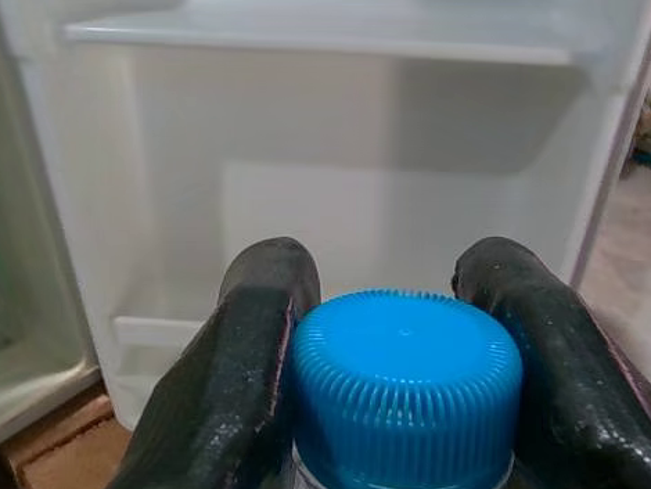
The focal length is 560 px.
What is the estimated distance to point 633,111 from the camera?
32.8cm

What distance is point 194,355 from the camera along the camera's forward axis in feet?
0.216

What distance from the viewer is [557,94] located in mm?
362

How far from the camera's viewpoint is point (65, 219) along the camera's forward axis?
393 mm

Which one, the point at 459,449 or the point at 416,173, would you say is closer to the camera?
the point at 459,449

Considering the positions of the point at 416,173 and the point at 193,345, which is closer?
the point at 193,345

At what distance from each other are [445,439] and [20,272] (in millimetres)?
636

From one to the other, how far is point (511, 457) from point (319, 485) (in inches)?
0.96

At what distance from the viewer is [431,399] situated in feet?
0.200

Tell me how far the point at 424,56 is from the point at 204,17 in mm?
143

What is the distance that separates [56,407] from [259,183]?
362mm

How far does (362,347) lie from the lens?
0.069 m

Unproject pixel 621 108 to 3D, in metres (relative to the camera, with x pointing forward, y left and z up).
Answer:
(0.315, -0.172, 0.079)

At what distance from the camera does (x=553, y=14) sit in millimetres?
341

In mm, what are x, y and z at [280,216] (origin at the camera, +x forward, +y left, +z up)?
(469, 38, 23)

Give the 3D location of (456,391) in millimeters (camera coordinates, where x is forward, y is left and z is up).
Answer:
(62, -15, -16)

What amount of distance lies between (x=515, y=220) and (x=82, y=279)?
33.1 centimetres

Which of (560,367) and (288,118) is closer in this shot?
(560,367)

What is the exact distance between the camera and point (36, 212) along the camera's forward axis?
1.667 ft

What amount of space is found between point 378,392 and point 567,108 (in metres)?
0.342

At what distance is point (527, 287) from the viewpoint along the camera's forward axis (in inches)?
2.99
